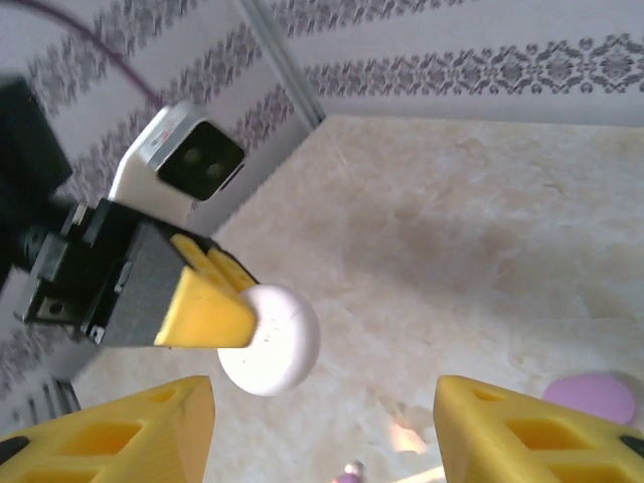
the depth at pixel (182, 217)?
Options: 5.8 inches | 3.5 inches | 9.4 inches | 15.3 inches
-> 9.4 inches
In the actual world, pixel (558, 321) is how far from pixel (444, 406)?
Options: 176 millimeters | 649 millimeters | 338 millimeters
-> 338 millimeters
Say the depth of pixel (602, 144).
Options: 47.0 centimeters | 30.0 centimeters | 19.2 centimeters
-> 47.0 centimeters
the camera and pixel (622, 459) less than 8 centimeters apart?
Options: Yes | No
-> Yes
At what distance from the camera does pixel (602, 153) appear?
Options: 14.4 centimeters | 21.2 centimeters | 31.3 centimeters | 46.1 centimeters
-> 46.1 centimeters
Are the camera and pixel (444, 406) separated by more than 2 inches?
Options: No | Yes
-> Yes
